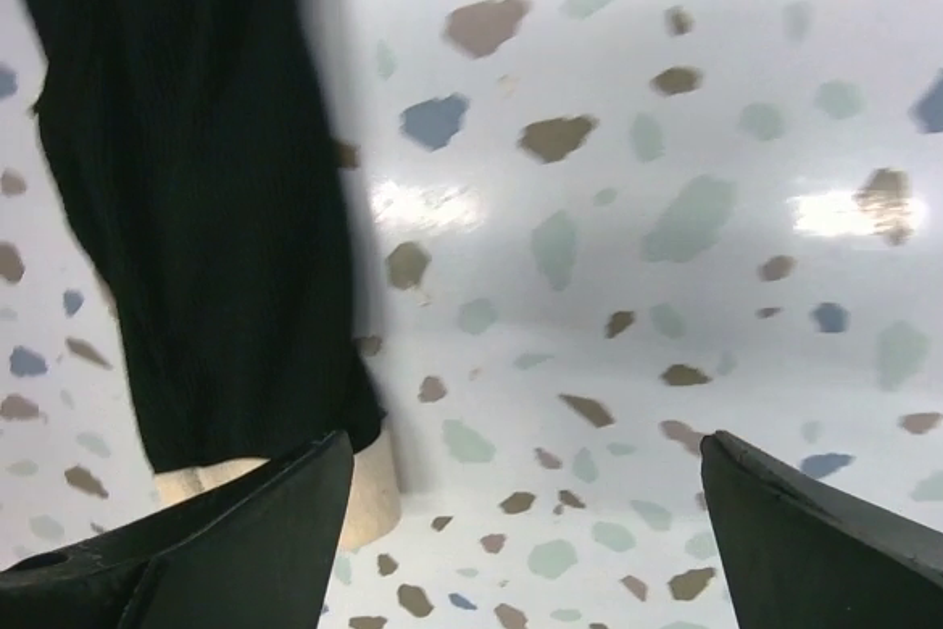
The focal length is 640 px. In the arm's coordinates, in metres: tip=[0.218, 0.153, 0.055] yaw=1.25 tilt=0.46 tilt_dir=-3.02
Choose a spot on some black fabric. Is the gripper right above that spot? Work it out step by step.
Black fabric: pixel (184, 128)
Going straight down, the gripper lands at: (557, 358)
Gap right in the picture: about -0.097 m
Gap up in the picture: about 0.065 m
Picture right, in the arm's axes = (cos(yaw), sin(yaw)) = (cos(1.25), sin(1.25)) = (0.315, 0.949)
Picture up, in the arm's axes = (-sin(yaw), cos(yaw)) = (-0.949, 0.315)
Move = gap right * picture right + gap up * picture up = -0.097 * (0.315, 0.949) + 0.065 * (-0.949, 0.315) = (-0.092, -0.072) m
New position = tip + move = (0.218, 0.153) + (-0.092, -0.072) = (0.126, 0.081) m
Distance to move = sqrt((-0.092)^2 + (-0.072)^2) = 0.117 m
Lined up (within 0.02 m)? 0.117 >= 0.02, so no
